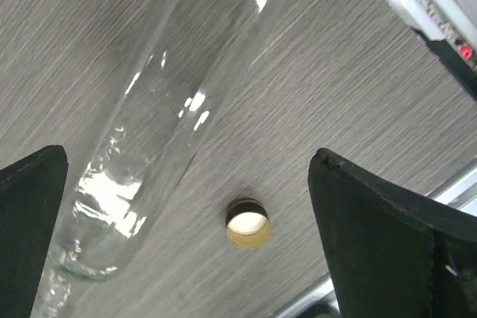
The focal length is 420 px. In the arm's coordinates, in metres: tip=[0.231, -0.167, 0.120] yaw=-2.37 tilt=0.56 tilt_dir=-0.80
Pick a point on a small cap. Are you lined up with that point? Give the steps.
Small cap: at (247, 222)
Going straight down, the gripper lands at: (186, 80)
Offset right in the image: about 0.038 m
Offset up in the image: about -0.090 m
Image right, in the arm's axes = (cos(yaw), sin(yaw)) = (cos(-2.37), sin(-2.37)) = (-0.717, -0.697)
Image up, in the arm's axes = (-sin(yaw), cos(yaw)) = (0.697, -0.717)
Move = offset right * image right + offset up * image up = 0.038 * (-0.717, -0.697) + (-0.090) * (0.697, -0.717) = (-0.090, 0.038) m
New position = tip + move = (0.231, -0.167) + (-0.090, 0.038) = (0.141, -0.129) m
Length of the move = sqrt((-0.090)^2 + 0.038^2) = 0.098 m
Lined up (within 0.02 m)? 0.098 >= 0.02, so no
